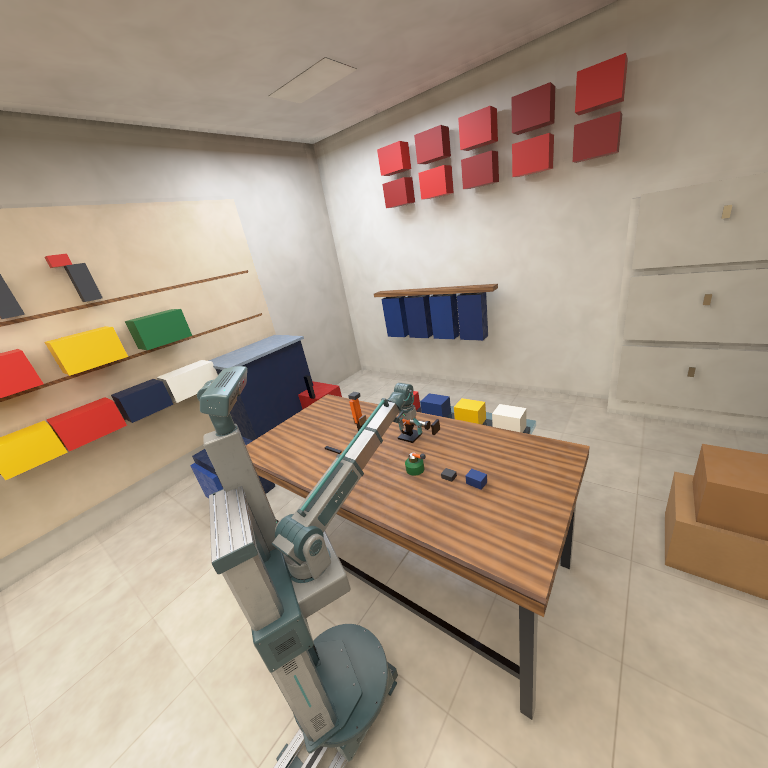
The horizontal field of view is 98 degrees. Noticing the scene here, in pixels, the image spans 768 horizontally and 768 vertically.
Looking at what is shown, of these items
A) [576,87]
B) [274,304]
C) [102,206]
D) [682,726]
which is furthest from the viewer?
[274,304]

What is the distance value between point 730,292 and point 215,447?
3482mm

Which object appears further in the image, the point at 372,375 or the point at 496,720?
the point at 372,375

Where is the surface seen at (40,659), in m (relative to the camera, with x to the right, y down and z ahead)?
(-2.098, 1.683, 2.034)

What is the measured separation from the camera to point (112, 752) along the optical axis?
1569mm

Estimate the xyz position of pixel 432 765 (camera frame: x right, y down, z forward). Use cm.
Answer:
(19.7, 155.3, 135.5)

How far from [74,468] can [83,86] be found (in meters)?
2.83

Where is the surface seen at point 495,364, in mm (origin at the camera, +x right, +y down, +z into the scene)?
(1385, -242, 4136)

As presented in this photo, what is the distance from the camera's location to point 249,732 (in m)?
1.55

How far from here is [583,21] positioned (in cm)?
251.6

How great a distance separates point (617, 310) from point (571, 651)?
2838mm

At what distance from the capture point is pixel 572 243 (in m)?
3.14

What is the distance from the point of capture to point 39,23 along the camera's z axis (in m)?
1.64

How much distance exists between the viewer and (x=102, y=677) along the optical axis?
187.9cm

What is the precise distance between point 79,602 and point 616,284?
5016 millimetres

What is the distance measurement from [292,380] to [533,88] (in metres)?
3.55

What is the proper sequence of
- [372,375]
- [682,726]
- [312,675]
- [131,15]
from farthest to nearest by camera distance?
[372,375] → [131,15] → [682,726] → [312,675]

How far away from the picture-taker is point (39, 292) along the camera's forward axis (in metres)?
2.53

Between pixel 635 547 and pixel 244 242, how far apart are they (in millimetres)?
4392

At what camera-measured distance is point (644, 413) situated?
3141 millimetres

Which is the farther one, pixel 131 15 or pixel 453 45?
pixel 453 45

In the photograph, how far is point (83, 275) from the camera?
2.62 m

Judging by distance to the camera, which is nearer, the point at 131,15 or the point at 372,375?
the point at 131,15
